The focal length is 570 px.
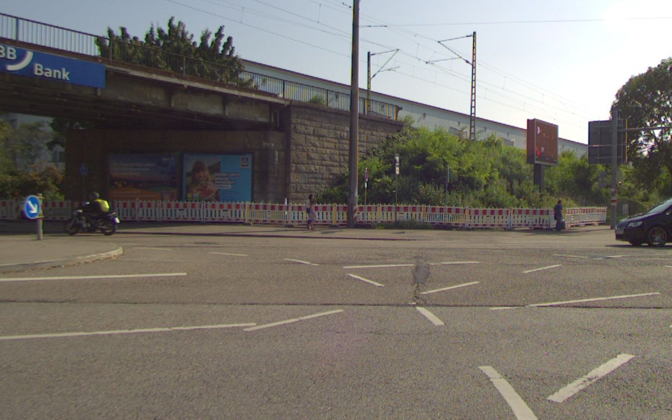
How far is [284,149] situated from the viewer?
3045cm

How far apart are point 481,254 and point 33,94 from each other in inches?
781

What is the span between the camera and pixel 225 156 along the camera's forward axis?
3002cm

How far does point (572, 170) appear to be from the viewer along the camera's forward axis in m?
47.3

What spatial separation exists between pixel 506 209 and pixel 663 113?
23.5 metres

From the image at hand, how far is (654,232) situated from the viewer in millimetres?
16309

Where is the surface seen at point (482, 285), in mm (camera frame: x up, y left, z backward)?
(-1144, -2302, -8720)

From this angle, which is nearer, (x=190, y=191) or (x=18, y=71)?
(x=18, y=71)

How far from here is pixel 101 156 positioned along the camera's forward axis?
31103mm

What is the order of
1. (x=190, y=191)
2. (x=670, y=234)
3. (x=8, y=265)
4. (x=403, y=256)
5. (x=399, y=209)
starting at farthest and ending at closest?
1. (x=190, y=191)
2. (x=399, y=209)
3. (x=670, y=234)
4. (x=403, y=256)
5. (x=8, y=265)

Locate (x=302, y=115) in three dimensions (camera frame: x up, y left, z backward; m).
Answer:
(4.91, 1.73, -30.84)

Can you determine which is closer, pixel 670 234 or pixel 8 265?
pixel 8 265

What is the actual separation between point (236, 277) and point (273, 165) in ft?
66.5

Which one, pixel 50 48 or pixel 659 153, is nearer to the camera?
pixel 50 48

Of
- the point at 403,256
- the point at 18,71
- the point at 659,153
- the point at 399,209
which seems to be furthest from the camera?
the point at 659,153

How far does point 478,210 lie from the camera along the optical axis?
90.2 ft

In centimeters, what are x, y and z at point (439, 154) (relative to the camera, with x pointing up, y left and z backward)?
(300, -580, -3116)

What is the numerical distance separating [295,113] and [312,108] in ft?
4.09

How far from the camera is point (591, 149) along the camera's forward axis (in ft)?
101

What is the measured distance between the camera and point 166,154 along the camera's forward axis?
1200 inches

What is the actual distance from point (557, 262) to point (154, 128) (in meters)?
24.3

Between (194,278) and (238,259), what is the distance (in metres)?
2.64

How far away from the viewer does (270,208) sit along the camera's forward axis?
2855 cm
